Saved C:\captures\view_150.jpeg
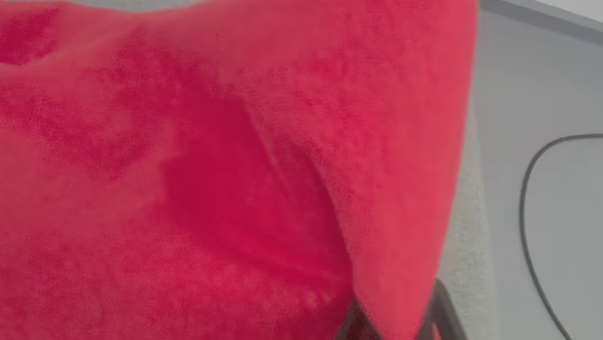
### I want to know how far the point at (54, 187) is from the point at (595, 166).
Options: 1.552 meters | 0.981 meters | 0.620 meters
0.620 meters

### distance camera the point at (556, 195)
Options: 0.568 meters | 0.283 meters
0.568 meters

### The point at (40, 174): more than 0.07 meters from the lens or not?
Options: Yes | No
Yes

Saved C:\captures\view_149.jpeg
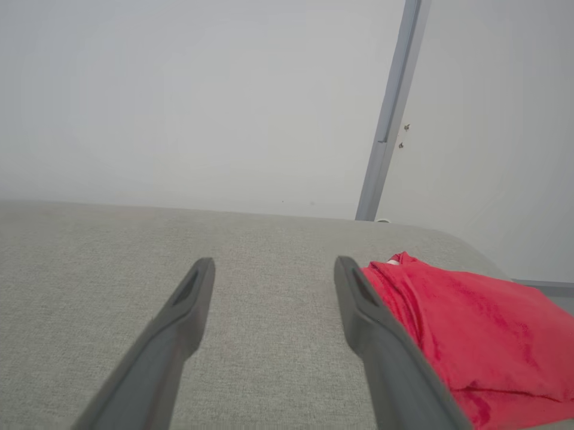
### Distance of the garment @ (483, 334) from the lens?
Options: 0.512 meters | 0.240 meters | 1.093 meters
0.240 meters

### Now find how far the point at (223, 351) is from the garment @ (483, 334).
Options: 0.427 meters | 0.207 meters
0.207 meters

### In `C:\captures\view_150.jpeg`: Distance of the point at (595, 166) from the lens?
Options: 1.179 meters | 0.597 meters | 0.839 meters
0.597 meters

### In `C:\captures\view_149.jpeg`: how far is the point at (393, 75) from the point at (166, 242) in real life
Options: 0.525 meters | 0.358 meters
0.525 meters

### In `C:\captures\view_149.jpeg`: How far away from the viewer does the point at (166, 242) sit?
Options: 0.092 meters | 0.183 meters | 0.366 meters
0.366 meters

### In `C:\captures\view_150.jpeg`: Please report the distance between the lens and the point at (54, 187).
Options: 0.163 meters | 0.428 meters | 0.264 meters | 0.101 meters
0.163 meters

